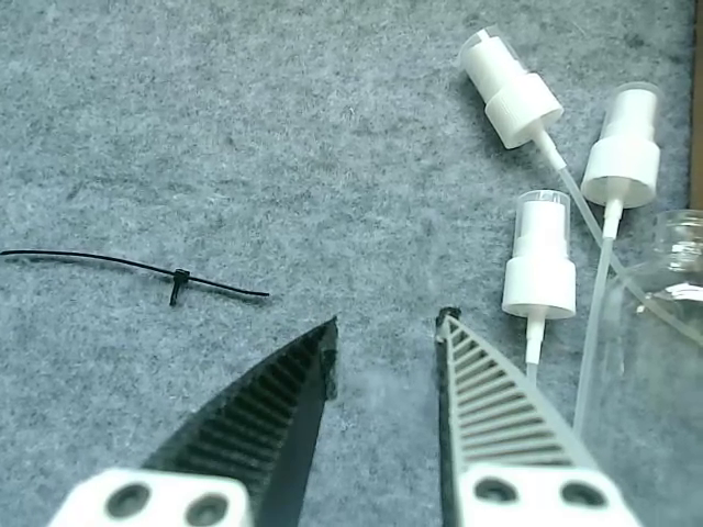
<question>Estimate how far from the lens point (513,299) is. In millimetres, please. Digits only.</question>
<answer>161</answer>
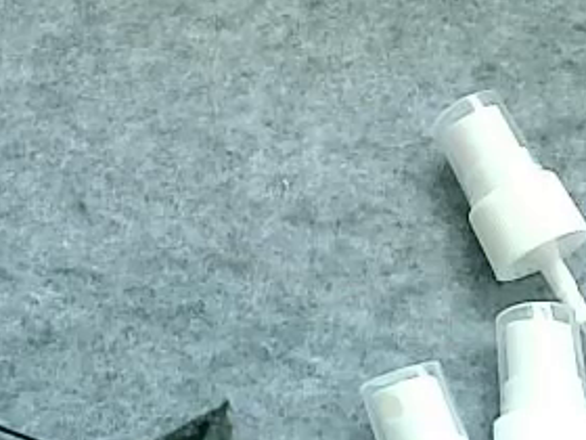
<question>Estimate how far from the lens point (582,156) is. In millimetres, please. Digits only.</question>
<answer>243</answer>
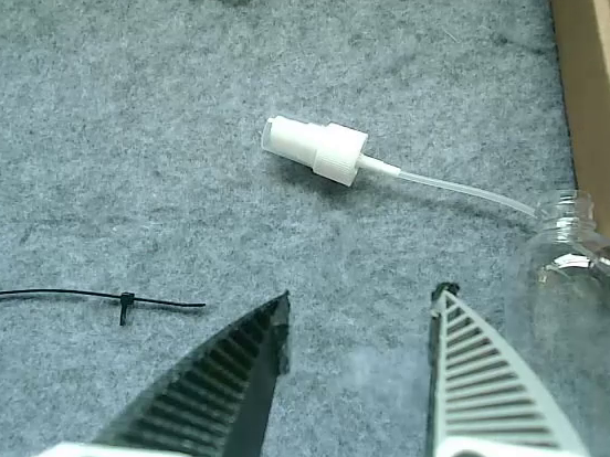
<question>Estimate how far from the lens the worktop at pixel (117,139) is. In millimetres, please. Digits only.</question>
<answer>238</answer>
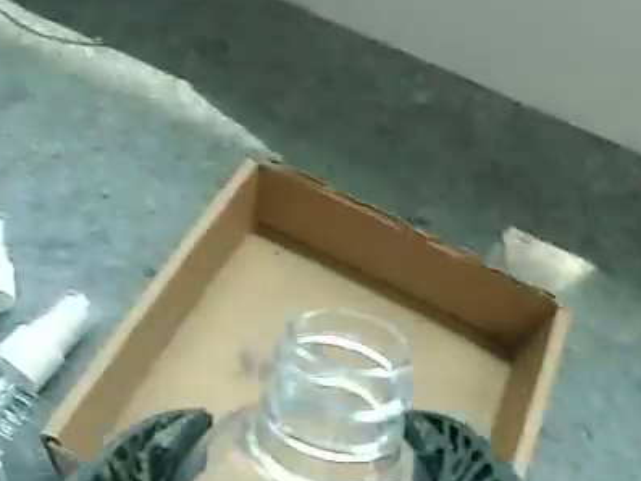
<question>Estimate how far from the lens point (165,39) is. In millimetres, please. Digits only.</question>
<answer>423</answer>
